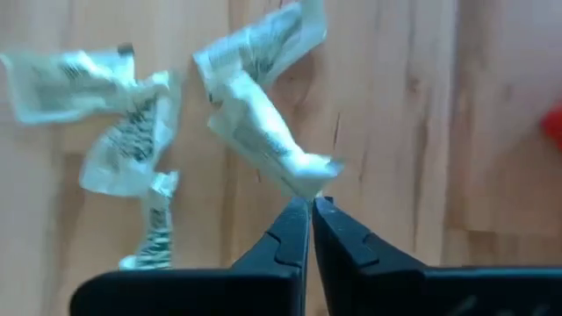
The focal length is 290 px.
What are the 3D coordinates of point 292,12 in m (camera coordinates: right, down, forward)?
(0.003, -0.064, 0.123)

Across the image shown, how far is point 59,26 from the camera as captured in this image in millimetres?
137

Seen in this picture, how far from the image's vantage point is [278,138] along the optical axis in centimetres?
10.9

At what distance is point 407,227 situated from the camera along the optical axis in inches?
4.61

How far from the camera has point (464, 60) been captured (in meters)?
0.116

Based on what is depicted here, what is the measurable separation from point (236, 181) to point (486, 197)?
10.3 cm

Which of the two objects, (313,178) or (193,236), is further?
(193,236)

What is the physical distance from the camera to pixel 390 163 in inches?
4.66

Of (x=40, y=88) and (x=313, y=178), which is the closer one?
(x=313, y=178)

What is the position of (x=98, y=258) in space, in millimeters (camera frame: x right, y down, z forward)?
(-88, 47, 133)

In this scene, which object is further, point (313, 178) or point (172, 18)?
point (172, 18)

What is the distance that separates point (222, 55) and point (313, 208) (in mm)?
77

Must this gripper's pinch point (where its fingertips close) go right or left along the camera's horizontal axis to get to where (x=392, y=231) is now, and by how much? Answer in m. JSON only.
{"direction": "right", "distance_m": 0.034}

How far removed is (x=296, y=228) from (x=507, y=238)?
9.3cm

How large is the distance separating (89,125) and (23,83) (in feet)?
0.127

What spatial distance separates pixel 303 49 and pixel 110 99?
9.0 cm

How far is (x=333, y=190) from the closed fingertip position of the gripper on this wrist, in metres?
0.016

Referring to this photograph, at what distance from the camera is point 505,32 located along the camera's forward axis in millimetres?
114

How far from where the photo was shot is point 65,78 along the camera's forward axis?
132mm

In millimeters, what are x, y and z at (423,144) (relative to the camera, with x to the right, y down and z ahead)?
(56, -6, 117)

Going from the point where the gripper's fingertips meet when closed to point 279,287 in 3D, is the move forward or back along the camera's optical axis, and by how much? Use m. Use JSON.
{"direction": "back", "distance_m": 0.074}

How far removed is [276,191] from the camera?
0.405 ft

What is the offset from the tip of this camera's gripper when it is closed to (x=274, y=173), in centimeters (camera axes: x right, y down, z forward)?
(-1.5, -1.3, 0.6)

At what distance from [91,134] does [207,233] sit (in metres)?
0.073

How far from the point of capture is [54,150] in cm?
13.6
